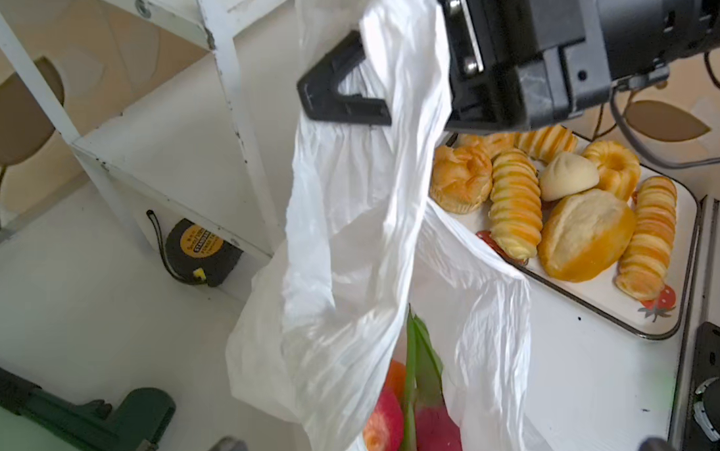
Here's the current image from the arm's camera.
Out of point (177, 168) and point (707, 265), the one further from the camera is point (707, 265).
Comparing how far point (201, 214) and point (429, 128) are from the camera, the farther is point (201, 214).
Looking through the camera, point (526, 76) is about 126 millimetres away.
Point (523, 70) has a depth from the camera of 126 millimetres.
